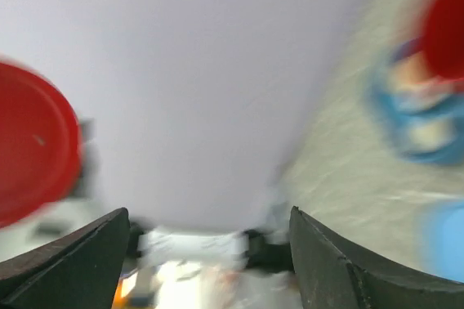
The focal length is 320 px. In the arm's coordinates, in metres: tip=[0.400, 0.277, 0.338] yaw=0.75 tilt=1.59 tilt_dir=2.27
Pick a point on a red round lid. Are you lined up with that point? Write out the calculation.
Red round lid: at (448, 40)
Where the gripper would land if lowered vertically: right of the image
Gap right in the image ≈ 0.052 m, ignoring height (the point only appears left of the landing spot because of the viewpoint)
Gap up in the image ≈ 0.196 m
Image right, in the arm's axes = (cos(yaw), sin(yaw)) = (cos(0.75), sin(0.75)) = (0.732, 0.682)
Image up, in the arm's axes = (-sin(yaw), cos(yaw)) = (-0.682, 0.732)
Move = gap right × image right + gap up × image up = 0.052 × (0.732, 0.682) + 0.196 × (-0.682, 0.732) = (-0.096, 0.179) m
New position = tip + move = (0.400, 0.277) + (-0.096, 0.179) = (0.304, 0.456) m
Length of the move = √((-0.096)² + 0.179²) = 0.203 m
Lined up (within 0.02 m)? 0.203 ≥ 0.02, so no
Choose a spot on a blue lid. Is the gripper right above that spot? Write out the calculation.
Blue lid: at (450, 224)
Where the gripper would land if lowered vertically: right of the image
Gap right in the image ≈ -0.104 m
Gap up in the image ≈ 0.120 m
Image right, in the arm's axes = (cos(yaw), sin(yaw)) = (cos(0.75), sin(0.75)) = (0.732, 0.682)
Image up, in the arm's axes = (-sin(yaw), cos(yaw)) = (-0.682, 0.732)
Move = gap right × image right + gap up × image up = -0.104 × (0.732, 0.682) + 0.120 × (-0.682, 0.732) = (-0.158, 0.017) m
New position = tip + move = (0.400, 0.277) + (-0.158, 0.017) = (0.242, 0.294) m
Length of the move = √((-0.158)² + 0.017²) = 0.159 m
Lined up (within 0.02 m)? 0.159 ≥ 0.02, so no
